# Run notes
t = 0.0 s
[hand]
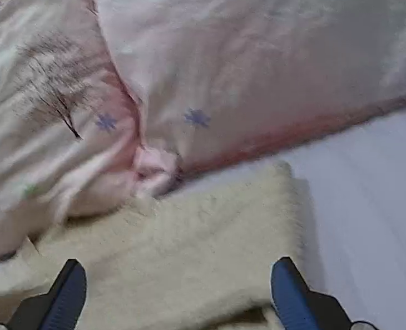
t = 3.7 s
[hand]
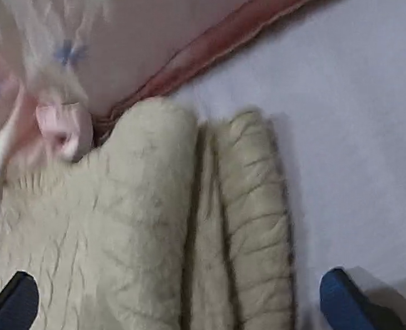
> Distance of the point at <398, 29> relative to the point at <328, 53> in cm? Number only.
3.8
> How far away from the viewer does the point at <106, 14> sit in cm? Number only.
16.0
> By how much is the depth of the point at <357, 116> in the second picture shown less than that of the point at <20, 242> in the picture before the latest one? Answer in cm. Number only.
30.8
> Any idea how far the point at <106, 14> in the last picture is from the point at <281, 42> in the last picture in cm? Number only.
9.4
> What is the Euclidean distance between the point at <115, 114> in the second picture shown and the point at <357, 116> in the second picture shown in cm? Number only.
17.3
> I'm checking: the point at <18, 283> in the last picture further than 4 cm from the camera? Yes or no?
Yes.
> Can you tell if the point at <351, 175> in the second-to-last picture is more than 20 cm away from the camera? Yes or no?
Yes.
